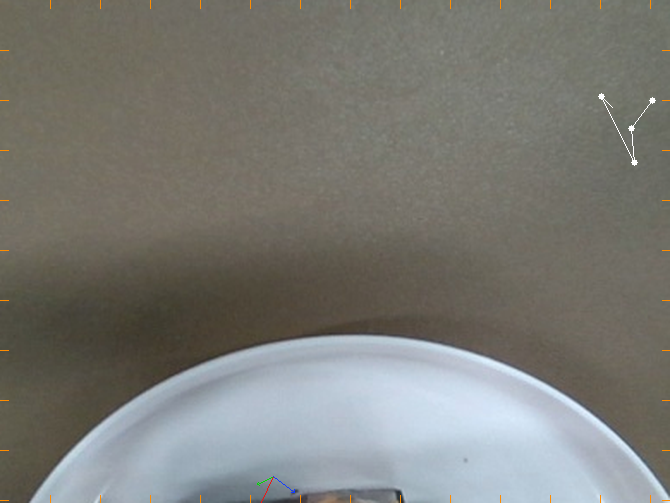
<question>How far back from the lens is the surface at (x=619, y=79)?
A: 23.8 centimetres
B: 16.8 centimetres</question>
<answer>B: 16.8 centimetres</answer>
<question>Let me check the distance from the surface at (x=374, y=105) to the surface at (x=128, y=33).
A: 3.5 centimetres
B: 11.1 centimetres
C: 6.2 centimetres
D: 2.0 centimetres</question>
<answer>C: 6.2 centimetres</answer>
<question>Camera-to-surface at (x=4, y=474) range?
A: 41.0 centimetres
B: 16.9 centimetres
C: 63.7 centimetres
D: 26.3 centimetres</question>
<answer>B: 16.9 centimetres</answer>
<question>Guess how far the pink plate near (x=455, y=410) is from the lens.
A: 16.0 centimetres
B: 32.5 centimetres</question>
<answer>A: 16.0 centimetres</answer>
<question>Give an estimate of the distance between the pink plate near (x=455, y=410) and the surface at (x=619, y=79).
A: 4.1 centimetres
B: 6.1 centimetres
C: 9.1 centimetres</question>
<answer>C: 9.1 centimetres</answer>
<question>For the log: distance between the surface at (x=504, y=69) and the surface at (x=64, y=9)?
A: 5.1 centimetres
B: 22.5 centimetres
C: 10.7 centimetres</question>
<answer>C: 10.7 centimetres</answer>
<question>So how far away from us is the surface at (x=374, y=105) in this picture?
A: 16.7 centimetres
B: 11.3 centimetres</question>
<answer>A: 16.7 centimetres</answer>
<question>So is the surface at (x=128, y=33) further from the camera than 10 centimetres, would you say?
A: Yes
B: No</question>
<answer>A: Yes</answer>
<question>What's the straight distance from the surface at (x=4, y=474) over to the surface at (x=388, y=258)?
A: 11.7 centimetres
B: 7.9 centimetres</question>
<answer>A: 11.7 centimetres</answer>
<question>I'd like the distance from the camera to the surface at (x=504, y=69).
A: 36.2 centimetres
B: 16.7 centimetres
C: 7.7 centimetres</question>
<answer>B: 16.7 centimetres</answer>
